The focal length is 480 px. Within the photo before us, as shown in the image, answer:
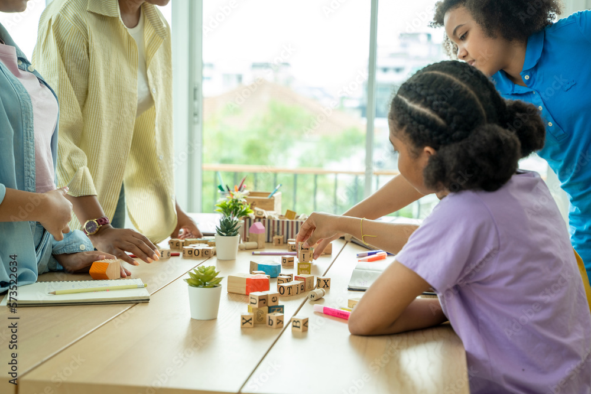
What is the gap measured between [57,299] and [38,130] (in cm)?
45

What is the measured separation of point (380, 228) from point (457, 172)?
0.55 m

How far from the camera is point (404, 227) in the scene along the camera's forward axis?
1.38m

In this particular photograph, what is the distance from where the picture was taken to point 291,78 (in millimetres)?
3980

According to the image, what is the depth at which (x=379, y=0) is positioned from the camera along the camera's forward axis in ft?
10.8

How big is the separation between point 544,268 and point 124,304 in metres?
0.87

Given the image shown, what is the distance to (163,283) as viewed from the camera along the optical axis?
126 cm

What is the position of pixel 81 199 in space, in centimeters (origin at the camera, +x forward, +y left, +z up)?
(149, 67, -1)

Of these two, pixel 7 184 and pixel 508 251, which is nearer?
pixel 508 251

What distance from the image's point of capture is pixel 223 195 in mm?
2219

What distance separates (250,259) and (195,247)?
0.20 metres

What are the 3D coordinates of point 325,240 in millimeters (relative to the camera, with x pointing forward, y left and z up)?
(1512, -95, -138)

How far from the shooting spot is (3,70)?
1.13 metres

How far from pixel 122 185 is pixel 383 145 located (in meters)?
2.02

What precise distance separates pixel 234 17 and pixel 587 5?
2.39 meters

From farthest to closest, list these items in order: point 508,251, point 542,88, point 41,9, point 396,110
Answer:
point 41,9
point 542,88
point 396,110
point 508,251

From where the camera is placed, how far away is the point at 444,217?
86 centimetres

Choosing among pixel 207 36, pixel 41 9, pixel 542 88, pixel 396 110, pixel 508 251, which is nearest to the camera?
pixel 508 251

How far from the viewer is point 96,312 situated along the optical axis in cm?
101

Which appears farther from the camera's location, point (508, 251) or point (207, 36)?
point (207, 36)

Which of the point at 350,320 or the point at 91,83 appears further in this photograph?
the point at 91,83

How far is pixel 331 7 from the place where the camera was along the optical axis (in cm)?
348

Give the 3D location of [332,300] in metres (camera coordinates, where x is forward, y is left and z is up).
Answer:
(1.15, -0.09, -0.25)
